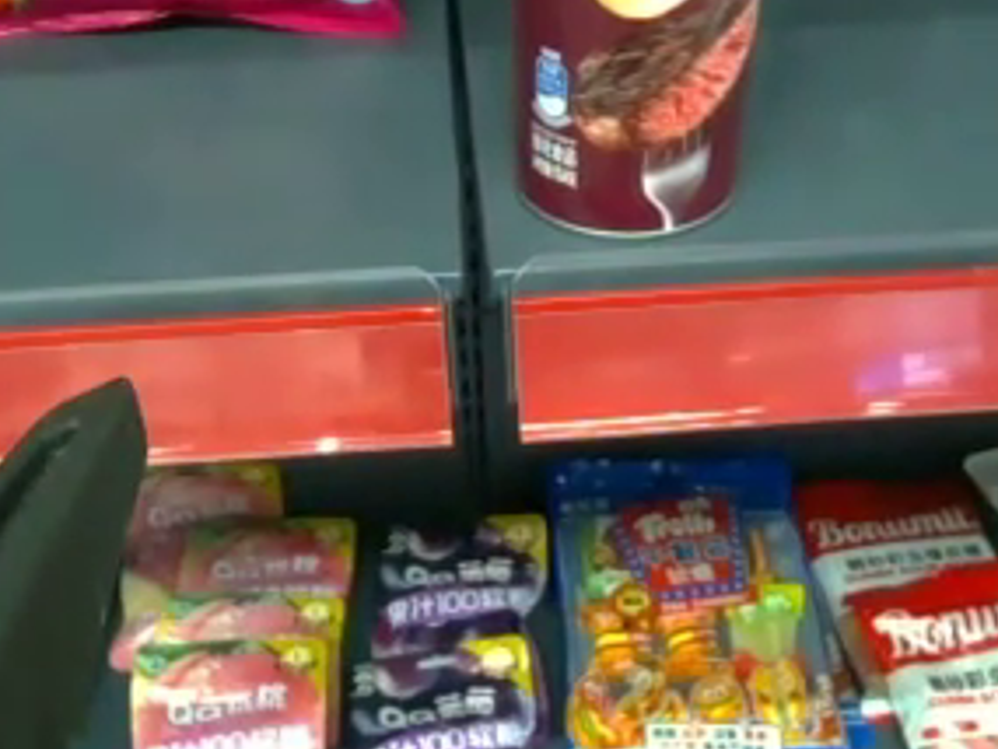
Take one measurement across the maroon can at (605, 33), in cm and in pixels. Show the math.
Physical span ≈ 6.1 cm
Edge pixels: (516, 33), (754, 33)
Span in the image = 754 - 516 = 238 px
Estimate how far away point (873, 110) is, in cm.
37.2
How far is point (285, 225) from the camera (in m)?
0.33
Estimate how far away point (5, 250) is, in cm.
32.9
